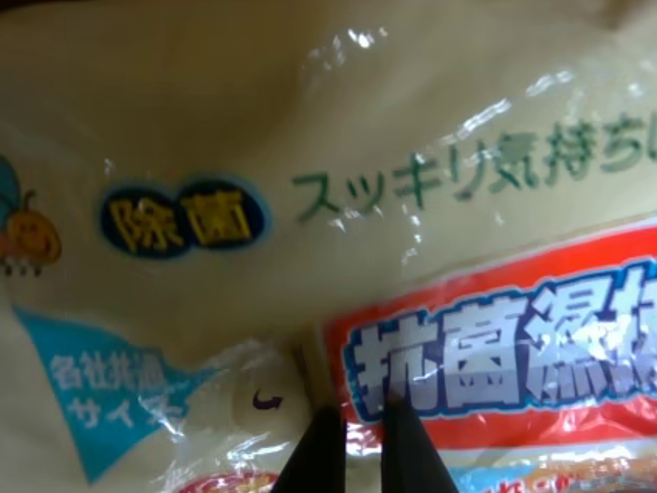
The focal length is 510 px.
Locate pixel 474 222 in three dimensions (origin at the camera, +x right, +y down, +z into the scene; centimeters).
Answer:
(2.3, -0.4, 7.8)

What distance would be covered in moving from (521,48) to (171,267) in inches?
2.39

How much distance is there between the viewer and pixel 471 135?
71 mm

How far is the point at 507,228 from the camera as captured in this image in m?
0.079

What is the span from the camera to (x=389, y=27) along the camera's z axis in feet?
0.221

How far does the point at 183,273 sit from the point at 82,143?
2.4 centimetres

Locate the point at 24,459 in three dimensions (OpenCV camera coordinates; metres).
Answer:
(-0.059, 0.041, 0.099)

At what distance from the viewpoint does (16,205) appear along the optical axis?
0.253 feet

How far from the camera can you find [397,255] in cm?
7.9

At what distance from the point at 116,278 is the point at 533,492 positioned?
9.0cm

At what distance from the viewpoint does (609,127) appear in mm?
71

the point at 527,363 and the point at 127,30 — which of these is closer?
the point at 127,30

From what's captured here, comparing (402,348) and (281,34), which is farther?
(402,348)

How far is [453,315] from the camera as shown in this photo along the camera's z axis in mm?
86

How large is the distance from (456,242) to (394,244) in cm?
1.0

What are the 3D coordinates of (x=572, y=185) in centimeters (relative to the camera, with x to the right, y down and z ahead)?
(3.7, -0.9, 7.5)

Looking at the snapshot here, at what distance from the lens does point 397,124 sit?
0.071 m

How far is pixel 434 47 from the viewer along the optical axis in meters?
0.068

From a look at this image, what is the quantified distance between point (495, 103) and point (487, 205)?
0.050 ft

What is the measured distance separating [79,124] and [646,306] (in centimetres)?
9.7

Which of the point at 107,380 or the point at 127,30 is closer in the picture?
the point at 127,30
